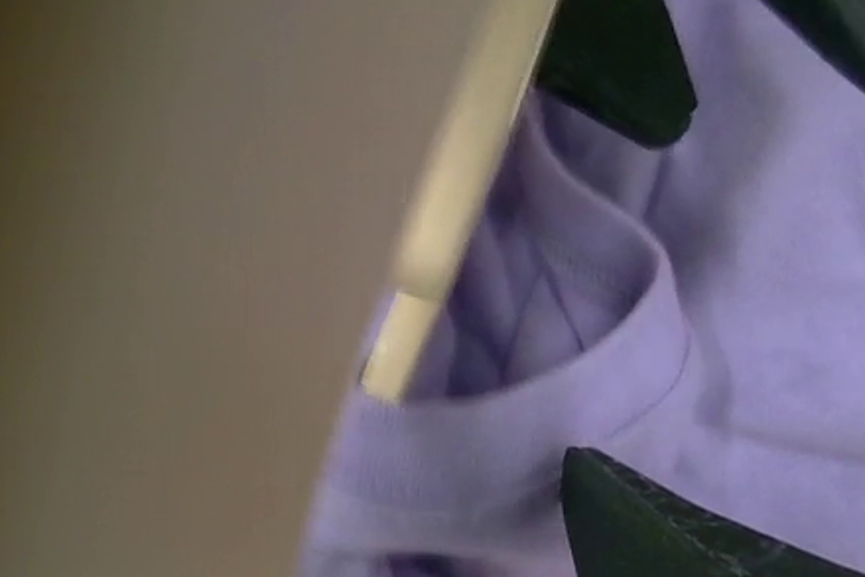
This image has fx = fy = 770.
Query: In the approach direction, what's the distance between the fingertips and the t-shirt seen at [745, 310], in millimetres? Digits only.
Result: 37
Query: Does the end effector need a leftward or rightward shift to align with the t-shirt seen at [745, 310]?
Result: right
